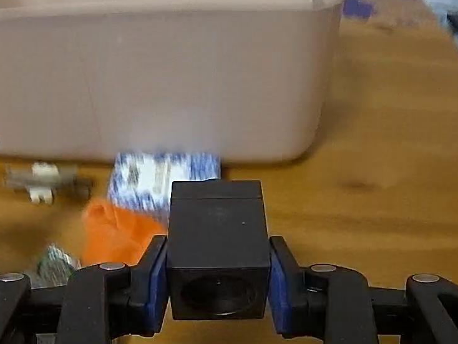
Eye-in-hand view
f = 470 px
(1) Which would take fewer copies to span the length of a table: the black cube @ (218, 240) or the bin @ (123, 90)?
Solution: The bin.
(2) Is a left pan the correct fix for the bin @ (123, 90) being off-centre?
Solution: Yes.
